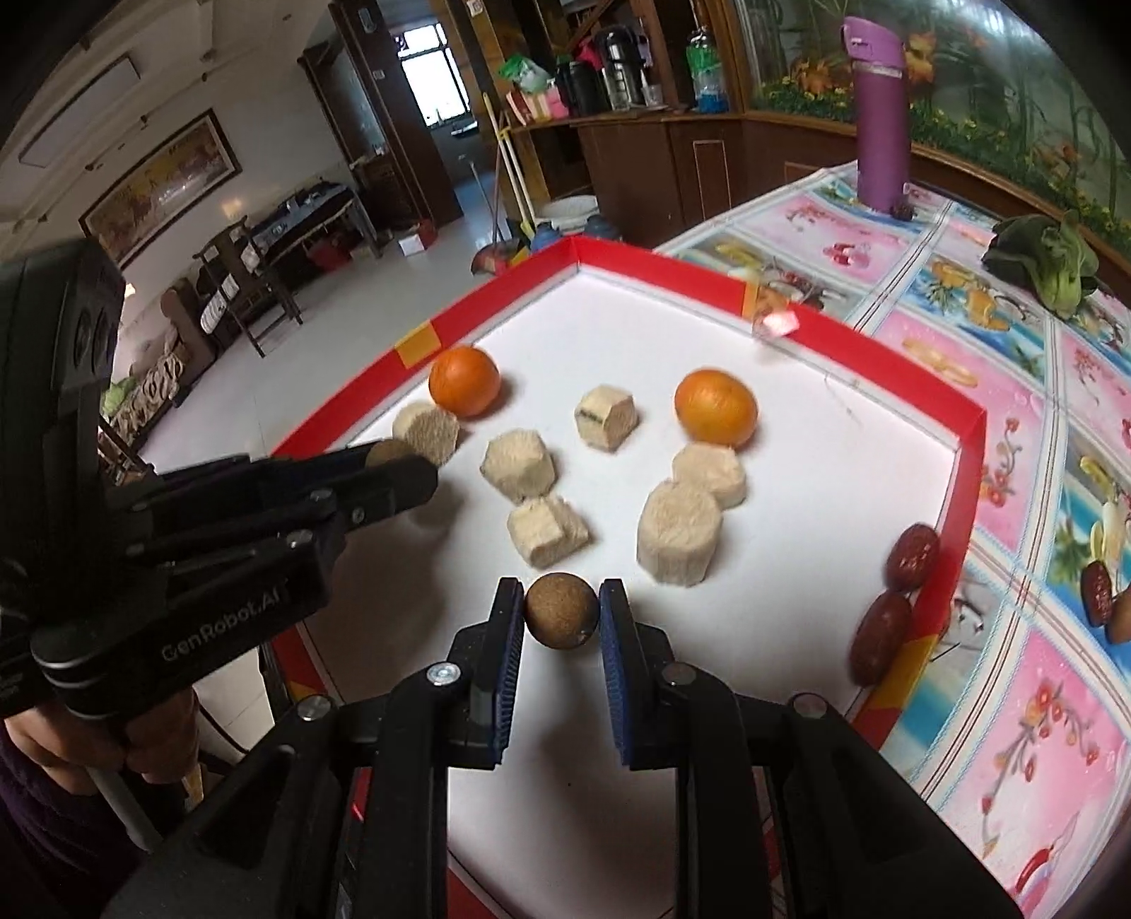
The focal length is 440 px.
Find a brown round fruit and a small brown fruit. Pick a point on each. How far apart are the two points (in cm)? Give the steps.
Brown round fruit: pixel (563, 611), depth ~ 11.0 cm
Small brown fruit: pixel (912, 556), depth ~ 10.6 cm
Offset in the image plane ~ 11.4 cm
Depth offset = 11.0 - 10.6 = 0.4 cm
Straight-line distance = sqrt(offset in the image plane**2 + depth offset**2) = sqrt(11.4**2 + 0.4**2) = 11.4 cm
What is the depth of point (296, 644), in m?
0.140
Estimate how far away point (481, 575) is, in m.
0.153
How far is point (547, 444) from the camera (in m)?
0.182
